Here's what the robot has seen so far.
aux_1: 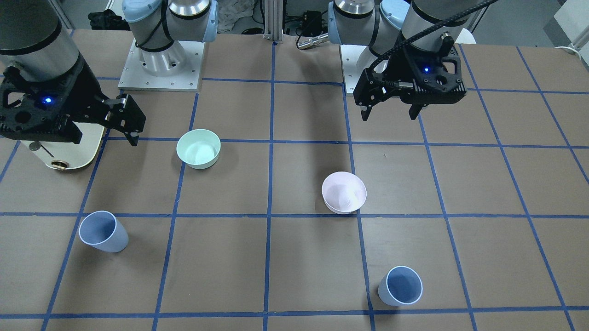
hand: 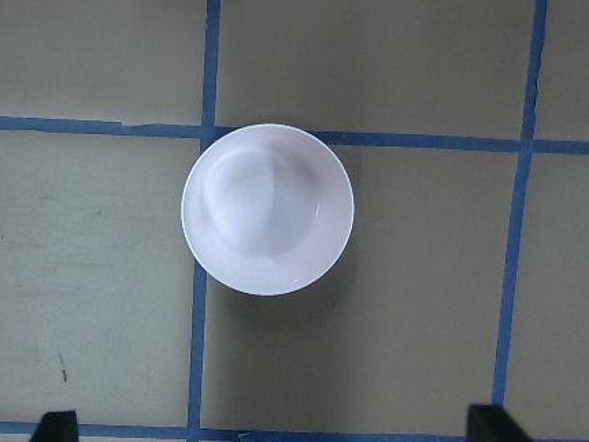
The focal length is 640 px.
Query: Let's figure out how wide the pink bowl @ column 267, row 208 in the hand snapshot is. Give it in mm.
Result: Approximately 120 millimetres
